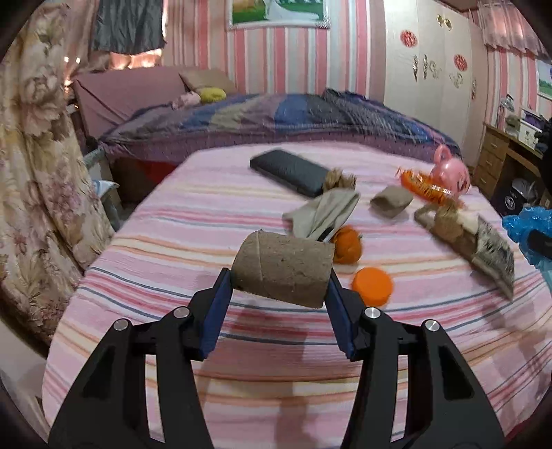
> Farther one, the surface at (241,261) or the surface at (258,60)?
The surface at (258,60)
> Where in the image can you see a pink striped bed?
(173,242)
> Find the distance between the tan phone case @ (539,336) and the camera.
Not in the image
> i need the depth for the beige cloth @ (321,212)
22.1 centimetres
